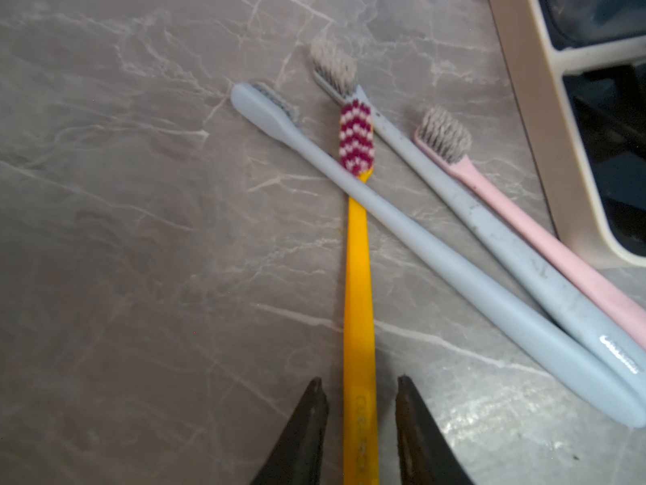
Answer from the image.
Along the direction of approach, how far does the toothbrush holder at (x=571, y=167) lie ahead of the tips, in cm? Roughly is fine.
About 4 centimetres, forward only.

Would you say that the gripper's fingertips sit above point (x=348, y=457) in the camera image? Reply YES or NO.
YES.

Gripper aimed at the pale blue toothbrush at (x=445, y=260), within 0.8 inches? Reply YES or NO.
NO

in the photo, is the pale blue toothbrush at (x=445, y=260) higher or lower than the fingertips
In the photo, the pale blue toothbrush at (x=445, y=260) appears higher than the fingertips.

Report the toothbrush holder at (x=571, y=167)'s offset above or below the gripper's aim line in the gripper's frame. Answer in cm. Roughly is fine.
It's 6 centimetres up.

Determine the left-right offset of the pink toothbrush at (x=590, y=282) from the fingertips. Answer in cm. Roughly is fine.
9 centimetres to the right, more or less.

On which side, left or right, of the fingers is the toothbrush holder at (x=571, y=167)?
It's right for the toothbrush holder at (x=571, y=167).

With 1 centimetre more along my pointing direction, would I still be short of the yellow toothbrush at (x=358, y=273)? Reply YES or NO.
YES

